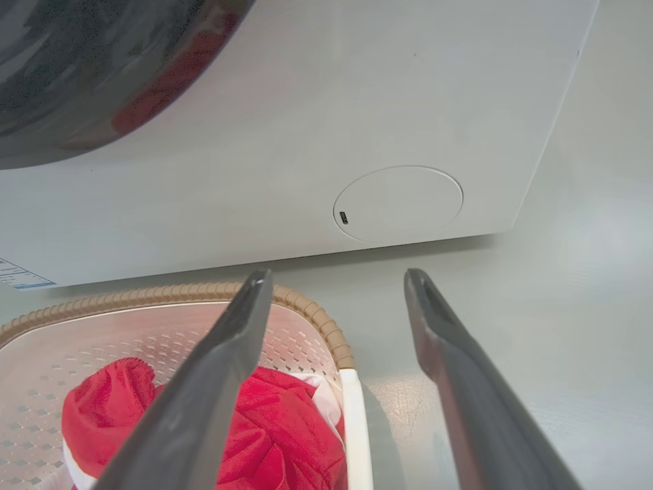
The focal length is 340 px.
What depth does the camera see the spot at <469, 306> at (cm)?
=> It's roughly 30.8 cm from the lens.
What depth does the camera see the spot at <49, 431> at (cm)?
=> It's roughly 26.1 cm from the lens.
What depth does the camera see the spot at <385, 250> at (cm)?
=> It's roughly 36.8 cm from the lens.
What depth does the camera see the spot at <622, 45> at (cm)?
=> It's roughly 47.8 cm from the lens.
